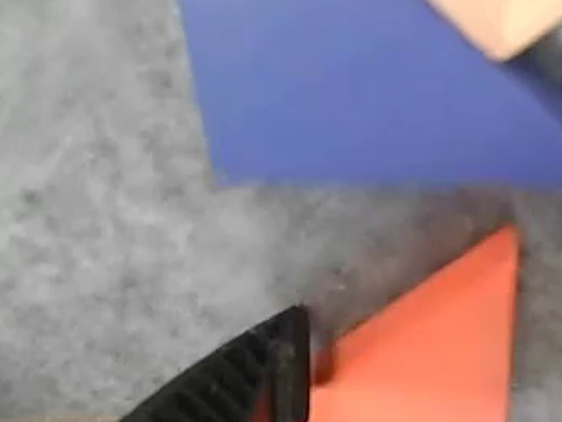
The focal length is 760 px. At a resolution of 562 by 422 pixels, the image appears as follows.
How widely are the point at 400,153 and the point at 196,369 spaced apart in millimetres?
44

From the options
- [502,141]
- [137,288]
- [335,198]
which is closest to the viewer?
[502,141]

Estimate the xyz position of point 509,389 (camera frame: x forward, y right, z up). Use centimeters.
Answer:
(12.6, 3.8, -3.0)

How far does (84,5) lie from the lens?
0.093 m

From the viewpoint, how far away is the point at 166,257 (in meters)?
0.122

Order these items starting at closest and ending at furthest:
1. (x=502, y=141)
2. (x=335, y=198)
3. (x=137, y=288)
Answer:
(x=502, y=141)
(x=335, y=198)
(x=137, y=288)

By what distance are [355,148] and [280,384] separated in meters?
0.041

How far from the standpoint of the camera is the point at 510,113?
3.27 inches

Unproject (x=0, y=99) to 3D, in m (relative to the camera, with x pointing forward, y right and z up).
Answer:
(0.107, -0.038, 0.015)

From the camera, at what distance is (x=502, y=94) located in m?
0.082

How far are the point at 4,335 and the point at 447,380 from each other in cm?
8.2

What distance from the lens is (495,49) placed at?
7.7 cm

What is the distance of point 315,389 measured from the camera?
13.1 centimetres

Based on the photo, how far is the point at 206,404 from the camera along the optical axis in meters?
0.105

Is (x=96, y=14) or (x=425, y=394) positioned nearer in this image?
(x=96, y=14)

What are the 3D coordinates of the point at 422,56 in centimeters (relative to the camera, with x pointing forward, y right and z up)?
(8.1, 1.5, 1.7)

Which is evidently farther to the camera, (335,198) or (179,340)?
(179,340)

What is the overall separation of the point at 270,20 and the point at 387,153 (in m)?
0.021

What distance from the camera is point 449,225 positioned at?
0.345ft

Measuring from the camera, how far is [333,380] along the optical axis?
0.423 feet

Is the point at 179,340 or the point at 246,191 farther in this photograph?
the point at 179,340

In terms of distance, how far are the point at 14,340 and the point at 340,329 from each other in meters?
0.064

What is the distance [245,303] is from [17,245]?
0.124ft
